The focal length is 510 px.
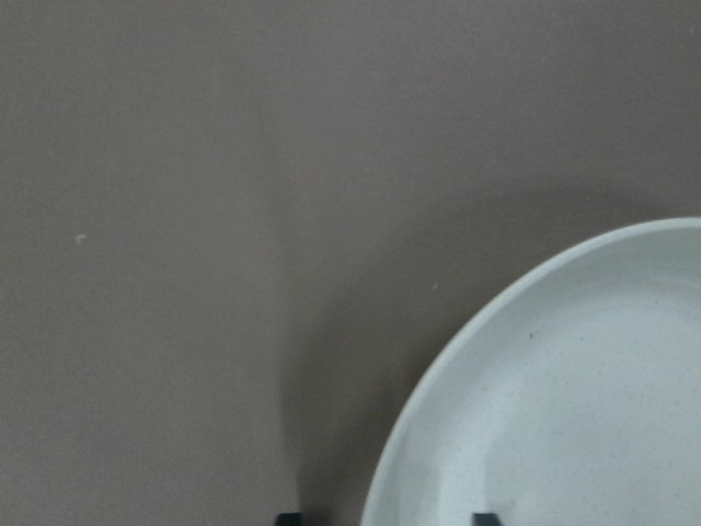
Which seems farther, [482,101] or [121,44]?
[482,101]

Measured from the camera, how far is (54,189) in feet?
0.47

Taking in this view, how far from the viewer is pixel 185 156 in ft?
0.48

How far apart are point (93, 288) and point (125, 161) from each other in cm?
3.7

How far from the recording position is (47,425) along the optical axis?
0.14 metres

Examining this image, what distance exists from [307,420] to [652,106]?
15.7 centimetres

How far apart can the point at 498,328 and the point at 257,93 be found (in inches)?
4.06

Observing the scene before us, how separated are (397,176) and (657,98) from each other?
0.322ft

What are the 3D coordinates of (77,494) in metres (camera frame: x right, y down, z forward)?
(-0.079, 0.066, 0.146)

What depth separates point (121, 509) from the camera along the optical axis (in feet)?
0.49

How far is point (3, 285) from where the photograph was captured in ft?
0.46

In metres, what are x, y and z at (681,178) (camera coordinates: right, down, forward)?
(0.117, -0.031, 0.179)

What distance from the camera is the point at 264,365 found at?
0.508ft

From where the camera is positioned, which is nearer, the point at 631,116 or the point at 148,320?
the point at 148,320

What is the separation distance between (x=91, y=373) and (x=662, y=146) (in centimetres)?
19.9

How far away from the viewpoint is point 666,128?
0.18m

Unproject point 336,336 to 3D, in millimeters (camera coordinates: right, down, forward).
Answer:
(-4, 22, 159)

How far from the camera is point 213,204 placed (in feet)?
0.49

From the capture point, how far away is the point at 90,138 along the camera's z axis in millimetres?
143

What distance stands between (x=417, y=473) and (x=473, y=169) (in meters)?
0.10
